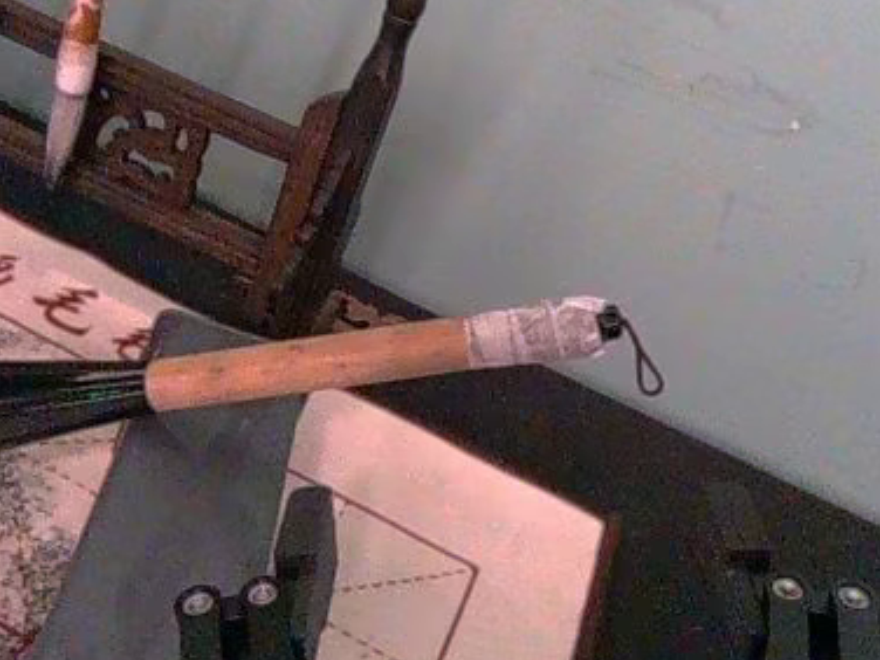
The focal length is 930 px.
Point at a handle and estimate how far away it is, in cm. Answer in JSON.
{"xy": [553, 328], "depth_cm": 21.4}
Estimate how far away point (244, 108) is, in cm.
31.9
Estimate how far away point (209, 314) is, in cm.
38.5
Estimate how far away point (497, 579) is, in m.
0.315
